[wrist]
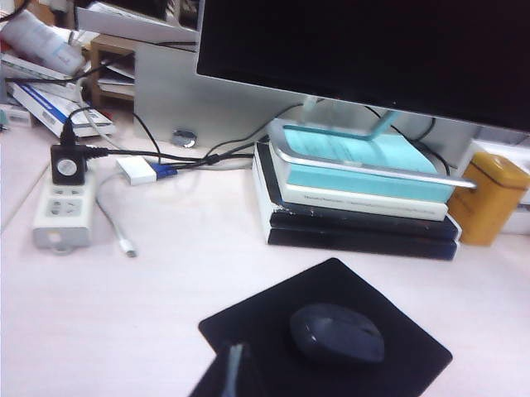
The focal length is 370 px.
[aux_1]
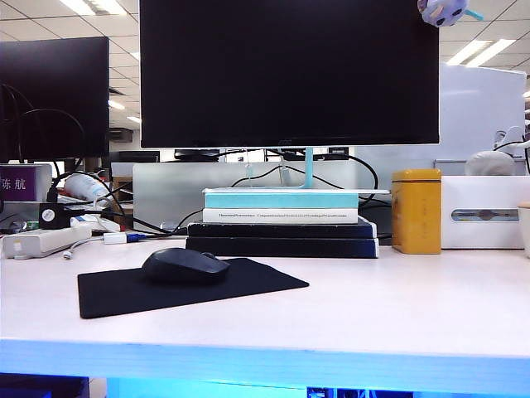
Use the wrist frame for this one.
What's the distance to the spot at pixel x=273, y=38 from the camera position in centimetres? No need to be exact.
46 cm.
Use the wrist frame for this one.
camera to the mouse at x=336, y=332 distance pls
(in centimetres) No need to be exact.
36 cm.
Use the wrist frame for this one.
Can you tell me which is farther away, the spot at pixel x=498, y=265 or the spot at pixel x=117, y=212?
The spot at pixel x=498, y=265.
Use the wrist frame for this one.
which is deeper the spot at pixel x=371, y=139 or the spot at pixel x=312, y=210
The spot at pixel x=371, y=139.
